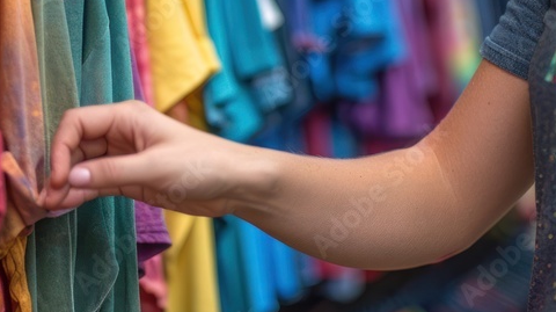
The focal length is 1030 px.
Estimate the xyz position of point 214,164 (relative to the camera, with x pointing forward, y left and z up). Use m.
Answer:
(0.95, 0.06, -0.01)

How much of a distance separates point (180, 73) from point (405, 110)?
2.03 ft

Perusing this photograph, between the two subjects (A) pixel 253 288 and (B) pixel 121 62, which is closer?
(B) pixel 121 62

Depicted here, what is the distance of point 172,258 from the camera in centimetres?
151

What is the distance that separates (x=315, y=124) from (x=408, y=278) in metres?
0.74

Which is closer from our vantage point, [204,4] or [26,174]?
[26,174]

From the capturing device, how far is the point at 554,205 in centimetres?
87

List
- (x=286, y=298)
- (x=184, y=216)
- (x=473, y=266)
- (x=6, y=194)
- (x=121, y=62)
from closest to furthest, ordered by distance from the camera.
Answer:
(x=6, y=194), (x=121, y=62), (x=184, y=216), (x=286, y=298), (x=473, y=266)

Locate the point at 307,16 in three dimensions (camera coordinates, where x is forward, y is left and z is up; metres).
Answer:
(1.70, -0.05, 0.23)

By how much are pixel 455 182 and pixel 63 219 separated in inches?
15.6

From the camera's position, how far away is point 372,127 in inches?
73.6

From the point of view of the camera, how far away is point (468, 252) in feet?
8.50

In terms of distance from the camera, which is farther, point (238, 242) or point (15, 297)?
point (238, 242)

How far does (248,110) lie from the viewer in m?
1.56

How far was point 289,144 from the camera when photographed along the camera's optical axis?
179 centimetres

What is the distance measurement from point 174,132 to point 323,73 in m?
0.83

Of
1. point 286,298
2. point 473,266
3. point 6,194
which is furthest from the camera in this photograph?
point 473,266

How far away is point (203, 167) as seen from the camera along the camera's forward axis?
3.09ft

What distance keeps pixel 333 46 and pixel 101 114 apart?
874 millimetres

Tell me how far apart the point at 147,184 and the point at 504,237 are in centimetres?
181

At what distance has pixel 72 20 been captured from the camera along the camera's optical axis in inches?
42.9

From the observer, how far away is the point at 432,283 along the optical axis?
2.49m

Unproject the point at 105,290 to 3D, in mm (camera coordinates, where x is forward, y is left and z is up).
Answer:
(1089, 182, -142)
